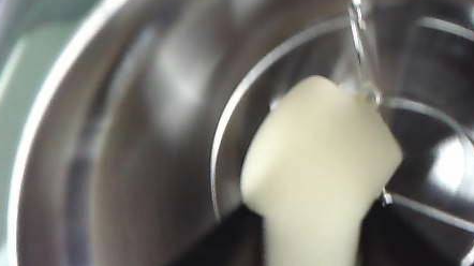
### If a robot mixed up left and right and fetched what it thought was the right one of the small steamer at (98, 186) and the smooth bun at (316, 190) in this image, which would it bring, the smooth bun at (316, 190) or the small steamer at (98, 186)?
The small steamer

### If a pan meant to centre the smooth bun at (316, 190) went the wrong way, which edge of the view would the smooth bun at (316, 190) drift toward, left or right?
Right

